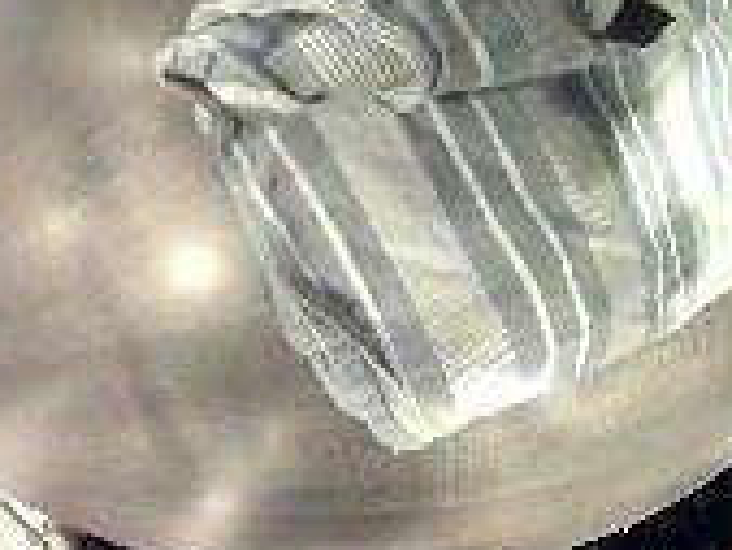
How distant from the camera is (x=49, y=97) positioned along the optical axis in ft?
0.297

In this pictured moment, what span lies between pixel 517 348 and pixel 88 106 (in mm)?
178

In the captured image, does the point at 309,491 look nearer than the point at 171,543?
Yes

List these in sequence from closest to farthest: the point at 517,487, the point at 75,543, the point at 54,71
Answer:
1. the point at 54,71
2. the point at 517,487
3. the point at 75,543

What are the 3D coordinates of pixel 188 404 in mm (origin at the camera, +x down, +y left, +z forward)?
(64, 86, 135)

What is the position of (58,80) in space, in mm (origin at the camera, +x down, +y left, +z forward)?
(-92, 125, 89)

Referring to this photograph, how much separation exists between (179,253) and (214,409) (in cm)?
7.8

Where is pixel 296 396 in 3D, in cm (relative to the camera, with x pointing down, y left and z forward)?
(5.3, 2.9, 13.2)

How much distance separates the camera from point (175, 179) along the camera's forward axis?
10.5 centimetres

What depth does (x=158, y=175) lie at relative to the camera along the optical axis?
0.104 meters

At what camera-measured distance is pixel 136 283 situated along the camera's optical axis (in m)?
0.117

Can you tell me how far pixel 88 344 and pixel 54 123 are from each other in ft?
0.364

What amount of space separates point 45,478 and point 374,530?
31.2 cm

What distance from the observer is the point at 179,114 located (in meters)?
0.098

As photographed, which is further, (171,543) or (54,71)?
(171,543)

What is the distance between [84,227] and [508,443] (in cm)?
22.1

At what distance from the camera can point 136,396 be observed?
13.5cm

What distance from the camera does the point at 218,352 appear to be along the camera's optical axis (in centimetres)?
12.6

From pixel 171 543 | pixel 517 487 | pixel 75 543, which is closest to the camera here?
pixel 517 487

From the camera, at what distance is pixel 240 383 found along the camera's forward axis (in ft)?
0.429

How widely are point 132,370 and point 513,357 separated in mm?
165

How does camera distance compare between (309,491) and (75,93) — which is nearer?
(75,93)

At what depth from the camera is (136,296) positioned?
118mm
